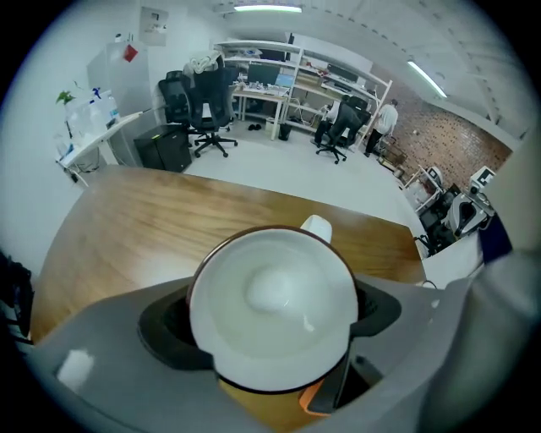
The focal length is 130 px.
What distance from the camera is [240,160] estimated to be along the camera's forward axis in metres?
1.564

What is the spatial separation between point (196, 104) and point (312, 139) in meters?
2.259

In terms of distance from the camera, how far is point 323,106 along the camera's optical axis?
247.7cm

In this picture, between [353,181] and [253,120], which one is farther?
[253,120]

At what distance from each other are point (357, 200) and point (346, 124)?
1.196 m

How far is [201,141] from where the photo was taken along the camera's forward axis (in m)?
1.558

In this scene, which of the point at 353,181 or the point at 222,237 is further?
the point at 353,181

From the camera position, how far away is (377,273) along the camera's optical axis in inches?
7.83

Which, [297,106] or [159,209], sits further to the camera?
[297,106]

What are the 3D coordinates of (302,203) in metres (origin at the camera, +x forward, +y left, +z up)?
(0.267, -0.062, 0.021)

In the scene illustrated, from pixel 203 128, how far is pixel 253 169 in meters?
0.750

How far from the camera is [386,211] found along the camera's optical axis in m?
1.617

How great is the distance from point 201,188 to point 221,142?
6.429 feet

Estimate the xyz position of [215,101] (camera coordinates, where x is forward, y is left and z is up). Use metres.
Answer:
(1.038, 0.604, 1.183)

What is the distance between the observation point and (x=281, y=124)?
2.026 meters

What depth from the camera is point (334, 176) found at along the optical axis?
5.871 ft

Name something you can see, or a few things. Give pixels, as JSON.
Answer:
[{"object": "handle", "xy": [316, 227]}]

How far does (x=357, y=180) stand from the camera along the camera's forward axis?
74.71 inches
